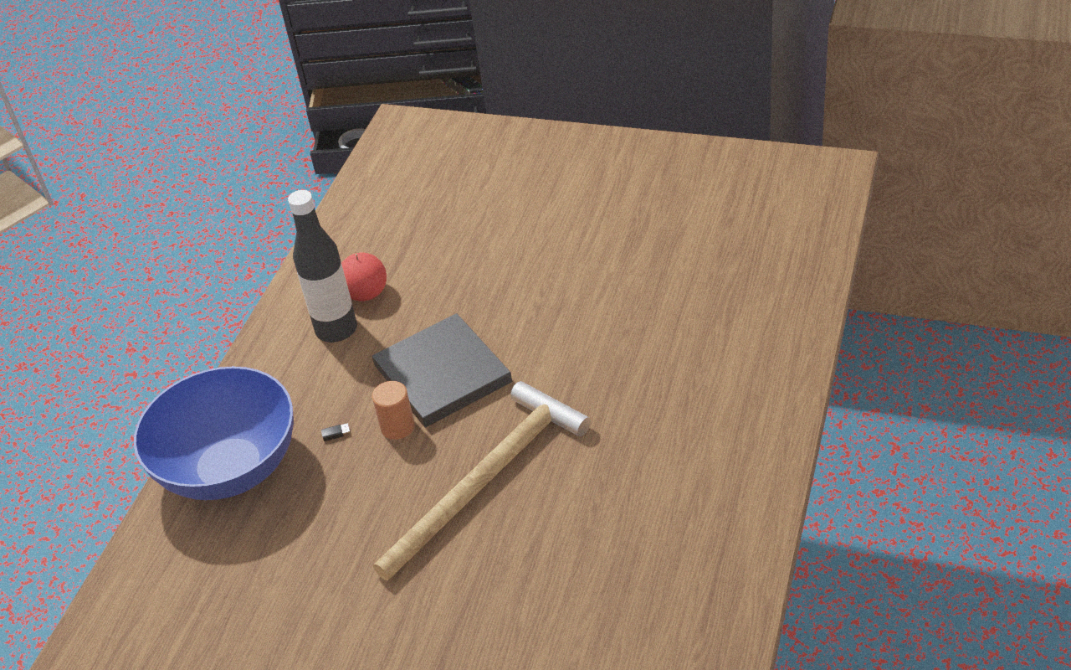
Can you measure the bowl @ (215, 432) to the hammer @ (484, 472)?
0.37m

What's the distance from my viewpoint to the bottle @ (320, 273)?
1.84m

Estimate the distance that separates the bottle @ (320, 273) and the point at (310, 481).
0.28m

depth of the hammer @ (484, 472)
1.70m

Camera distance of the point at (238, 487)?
1.68m

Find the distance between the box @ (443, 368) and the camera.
1.84m

